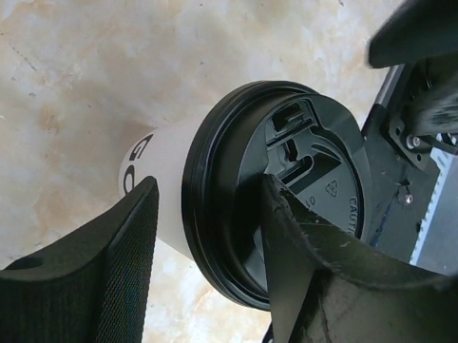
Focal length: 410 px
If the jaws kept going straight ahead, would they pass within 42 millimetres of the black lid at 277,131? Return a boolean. True
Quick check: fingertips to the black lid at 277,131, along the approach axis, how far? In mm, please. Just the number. 13
